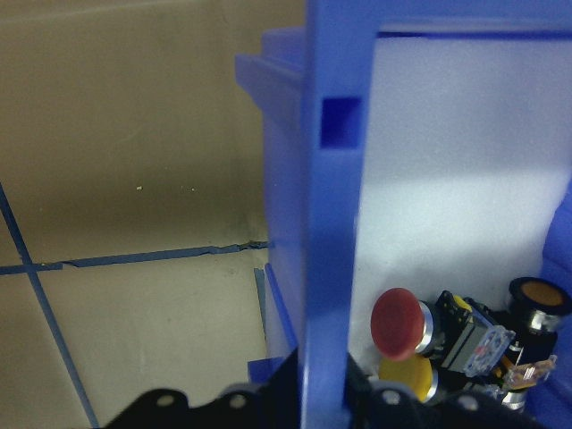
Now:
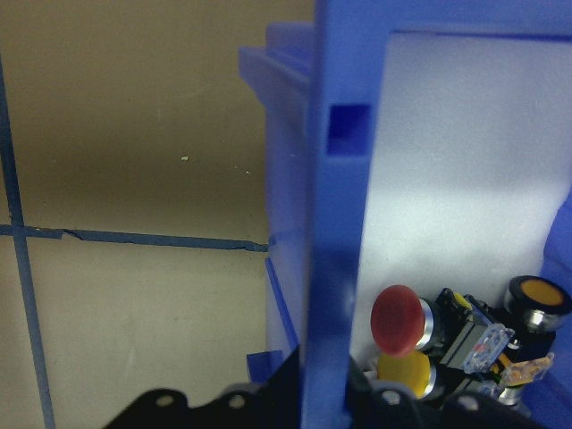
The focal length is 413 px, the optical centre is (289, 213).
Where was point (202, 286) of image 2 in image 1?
[184, 290]
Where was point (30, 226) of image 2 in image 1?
[37, 263]
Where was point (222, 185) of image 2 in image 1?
[177, 204]
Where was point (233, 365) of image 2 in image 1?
[229, 354]
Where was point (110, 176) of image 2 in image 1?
[87, 212]
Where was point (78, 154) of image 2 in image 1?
[58, 199]
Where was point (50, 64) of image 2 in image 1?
[20, 134]
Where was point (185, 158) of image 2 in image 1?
[141, 187]
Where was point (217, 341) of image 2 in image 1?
[210, 335]
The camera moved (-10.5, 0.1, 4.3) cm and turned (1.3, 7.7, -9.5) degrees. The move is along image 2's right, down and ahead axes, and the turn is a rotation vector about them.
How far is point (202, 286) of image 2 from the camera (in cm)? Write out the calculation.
Same point in image 1: (184, 290)
Lens distortion: small
Without the rotation = (184, 290) rotated by (-1.3, -7.7, 9.5) degrees = (109, 279)
Parallax in x = 109 − 202 = -93 px
Pixels from centre = 109 − 289 = -180 px
Depth = (focal length × move right − pixels from centre × move ahead) ÷ parallax = (413 × (-10.5) − (-180) × 4.3) ÷ (-93) = (-4336.5 − (-774)) ÷ (-93) = -3562.5 ÷ (-93) = 38.3 cm
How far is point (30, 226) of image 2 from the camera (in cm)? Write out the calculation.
Same point in image 1: (37, 263)
Lens distortion: small
Without the rotation = (37, 263) rotated by (-1.3, -7.7, 9.5) degrees = (-53, 226)
Parallax in x = -53 − 30 = -83 px
Pixels from centre = -53 − 289 = -342 px
Depth = (focal length × move right − pixels from centre × move ahead) ÷ parallax = (413 × (-10.5) − (-342) × 4.3) ÷ (-83) = (-4336.5 − (-1470.6)) ÷ (-83) = -2865.9 ÷ (-83) = 34.5 cm
